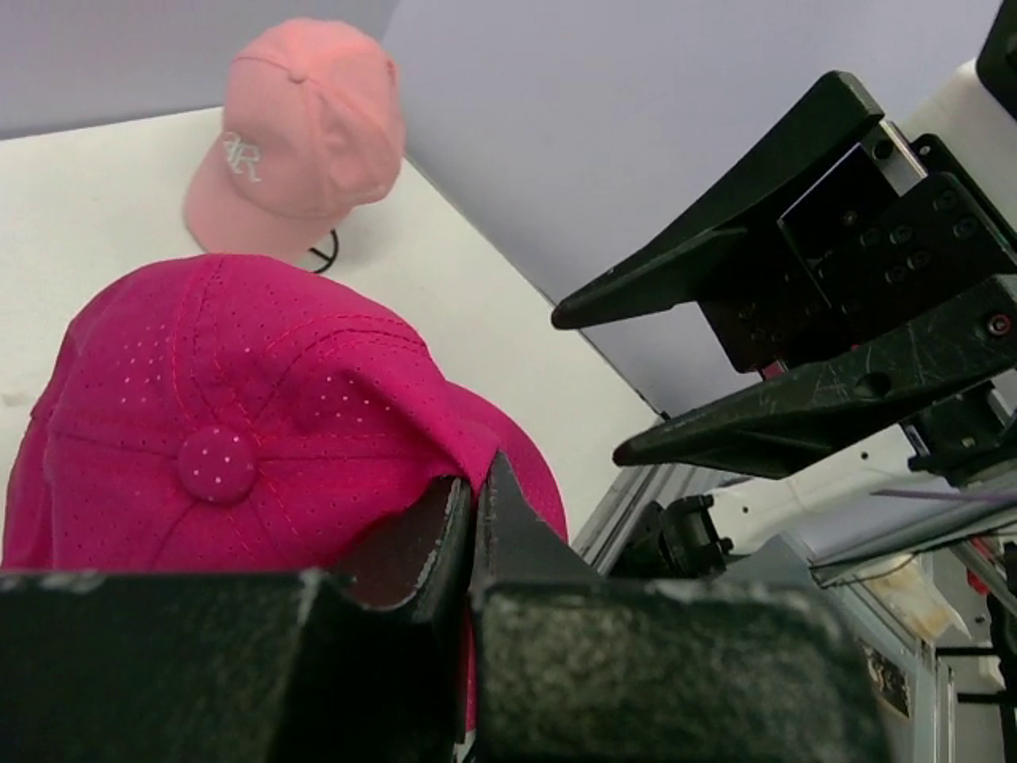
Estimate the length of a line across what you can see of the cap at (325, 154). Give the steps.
Real size ≈ 16.8 cm
Edges: (222, 119), (395, 178)
Size in pixels = √((395 - 222)² + (178 - 119)²) = 183 px
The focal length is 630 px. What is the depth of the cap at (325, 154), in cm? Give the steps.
Depth = focal length × real size / size in pixels = 630 × 16.8 / 183 = 57.8 cm
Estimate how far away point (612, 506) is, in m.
0.79
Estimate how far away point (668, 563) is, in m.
0.68
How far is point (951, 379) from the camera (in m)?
0.17
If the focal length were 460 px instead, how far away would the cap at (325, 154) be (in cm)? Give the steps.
Depth = focal length × real size / size in pixels = 460 × 16.8 / 183 = 42.2 cm
